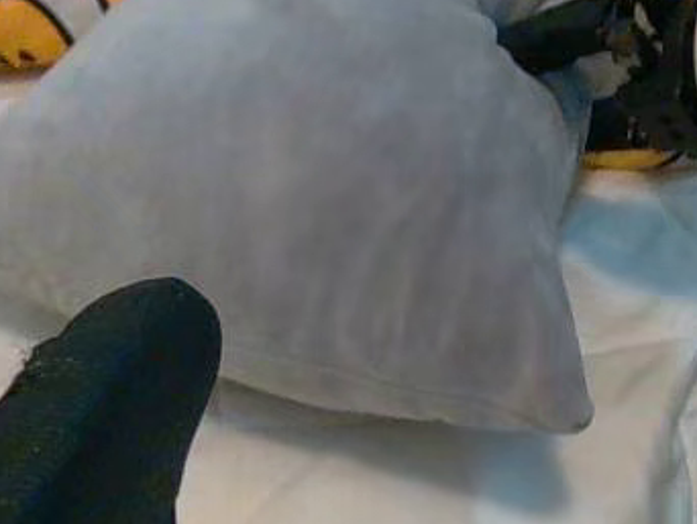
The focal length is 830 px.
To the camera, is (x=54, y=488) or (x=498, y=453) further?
(x=498, y=453)

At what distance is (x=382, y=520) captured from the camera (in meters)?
0.289

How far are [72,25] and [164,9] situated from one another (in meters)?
0.227

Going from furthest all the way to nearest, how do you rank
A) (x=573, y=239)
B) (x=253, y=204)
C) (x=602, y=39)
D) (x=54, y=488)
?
(x=573, y=239) > (x=602, y=39) > (x=253, y=204) > (x=54, y=488)

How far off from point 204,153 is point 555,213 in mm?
118

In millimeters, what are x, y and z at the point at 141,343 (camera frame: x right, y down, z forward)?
(-20, 8, 82)

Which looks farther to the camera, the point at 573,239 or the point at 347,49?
the point at 573,239

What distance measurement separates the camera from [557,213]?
0.283 metres

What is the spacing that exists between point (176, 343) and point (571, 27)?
0.279 metres

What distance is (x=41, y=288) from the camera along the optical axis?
31.2 cm

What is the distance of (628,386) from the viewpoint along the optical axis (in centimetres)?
33.2

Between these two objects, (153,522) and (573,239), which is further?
(573,239)

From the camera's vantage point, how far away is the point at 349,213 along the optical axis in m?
0.256

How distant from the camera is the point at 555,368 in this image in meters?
0.256

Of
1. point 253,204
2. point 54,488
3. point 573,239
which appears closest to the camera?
point 54,488

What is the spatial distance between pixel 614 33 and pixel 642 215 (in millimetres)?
121

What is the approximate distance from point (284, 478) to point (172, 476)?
0.731 ft

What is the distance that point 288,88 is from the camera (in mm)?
269

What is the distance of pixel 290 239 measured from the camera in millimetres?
262

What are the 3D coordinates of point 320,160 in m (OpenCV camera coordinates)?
(-0.008, -0.031, 0.260)

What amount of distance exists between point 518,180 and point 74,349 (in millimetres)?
208

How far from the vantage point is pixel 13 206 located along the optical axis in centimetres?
30.0

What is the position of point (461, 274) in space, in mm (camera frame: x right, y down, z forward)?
(35, 4, 253)
